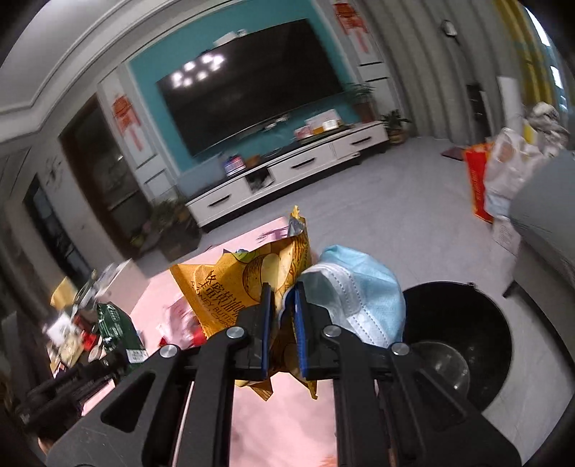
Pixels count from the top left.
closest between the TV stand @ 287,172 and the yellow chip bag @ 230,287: the yellow chip bag
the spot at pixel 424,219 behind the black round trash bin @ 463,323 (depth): 75.4 centimeters
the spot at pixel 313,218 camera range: 150.5 centimeters
